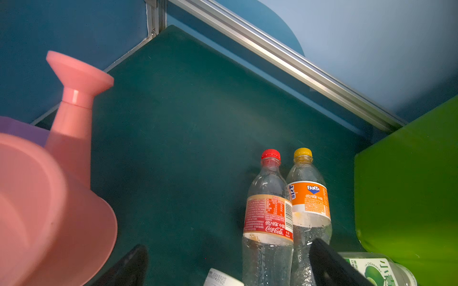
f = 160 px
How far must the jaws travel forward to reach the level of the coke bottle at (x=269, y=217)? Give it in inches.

3.0

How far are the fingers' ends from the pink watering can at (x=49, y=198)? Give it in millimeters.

99

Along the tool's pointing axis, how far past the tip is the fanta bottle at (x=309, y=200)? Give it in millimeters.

110

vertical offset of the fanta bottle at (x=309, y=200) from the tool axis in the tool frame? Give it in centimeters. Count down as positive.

6.4

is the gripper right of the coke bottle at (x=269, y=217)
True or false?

false

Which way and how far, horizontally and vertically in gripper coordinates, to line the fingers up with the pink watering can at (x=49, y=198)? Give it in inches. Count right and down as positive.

-3.7, -1.2

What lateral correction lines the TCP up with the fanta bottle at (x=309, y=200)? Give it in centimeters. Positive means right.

11.8

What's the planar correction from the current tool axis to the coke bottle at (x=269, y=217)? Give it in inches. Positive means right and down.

2.1, 2.3

